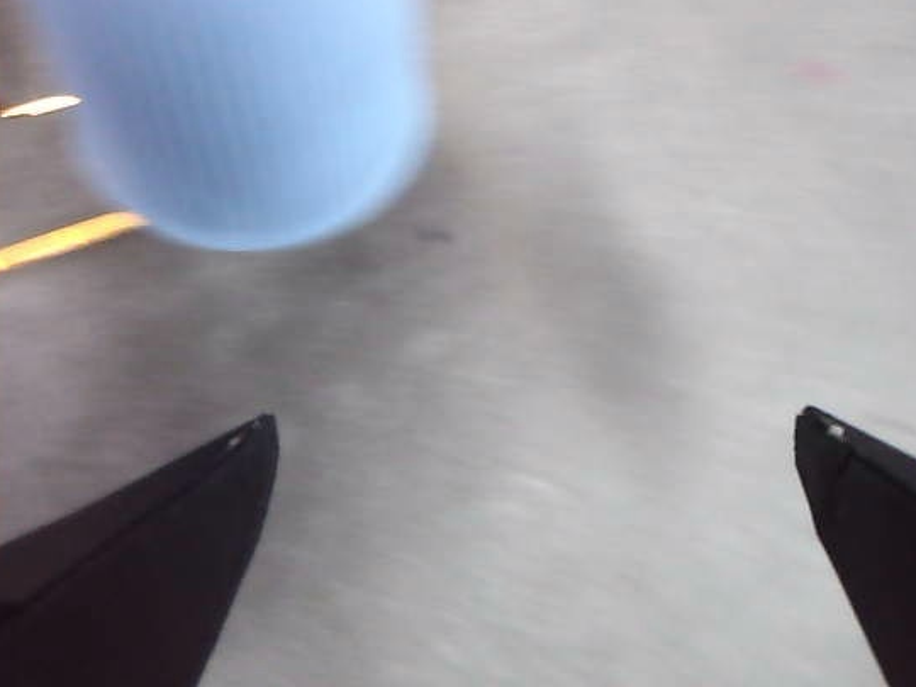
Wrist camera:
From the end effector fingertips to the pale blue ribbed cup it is 86 mm.
